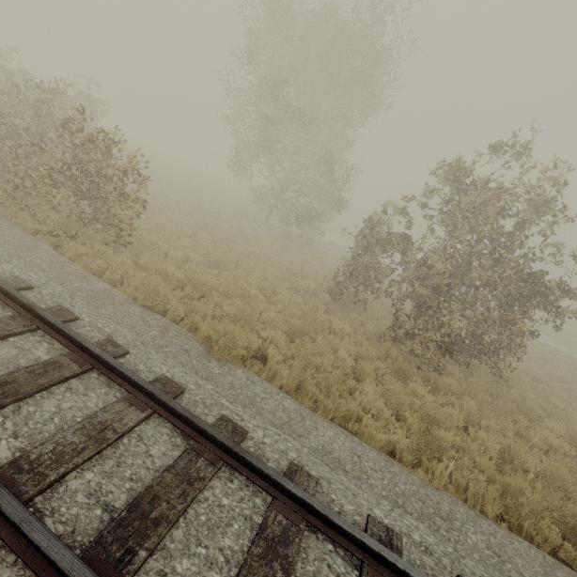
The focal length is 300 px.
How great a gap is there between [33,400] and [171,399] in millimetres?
1364

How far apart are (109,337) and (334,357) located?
4.89 metres

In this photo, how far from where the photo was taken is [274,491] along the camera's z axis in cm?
321

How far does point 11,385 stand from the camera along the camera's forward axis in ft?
10.5

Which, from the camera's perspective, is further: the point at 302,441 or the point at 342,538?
the point at 302,441

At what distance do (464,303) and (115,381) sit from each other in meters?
9.79

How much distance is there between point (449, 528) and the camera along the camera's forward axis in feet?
12.8

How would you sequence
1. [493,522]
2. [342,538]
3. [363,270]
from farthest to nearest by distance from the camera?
[363,270] > [493,522] > [342,538]

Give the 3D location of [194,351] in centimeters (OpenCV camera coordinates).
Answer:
(-163, 111, 527)

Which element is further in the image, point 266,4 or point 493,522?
point 266,4

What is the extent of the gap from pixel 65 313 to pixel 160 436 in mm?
2599

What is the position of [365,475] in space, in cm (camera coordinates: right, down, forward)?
(107, 263, 418)

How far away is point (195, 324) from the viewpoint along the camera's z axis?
6.86 metres

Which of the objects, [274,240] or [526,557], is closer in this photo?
[526,557]

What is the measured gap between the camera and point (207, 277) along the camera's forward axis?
867cm

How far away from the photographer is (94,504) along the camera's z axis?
8.46 feet

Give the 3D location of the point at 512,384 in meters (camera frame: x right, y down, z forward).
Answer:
(8.50, 3.66, 11.25)

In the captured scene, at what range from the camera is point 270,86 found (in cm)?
1580

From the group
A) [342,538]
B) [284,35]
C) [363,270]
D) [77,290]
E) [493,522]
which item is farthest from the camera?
[284,35]

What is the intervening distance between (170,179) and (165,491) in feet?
87.4

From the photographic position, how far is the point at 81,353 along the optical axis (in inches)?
155

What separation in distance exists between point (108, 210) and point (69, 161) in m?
1.42

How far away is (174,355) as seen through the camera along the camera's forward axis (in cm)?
497
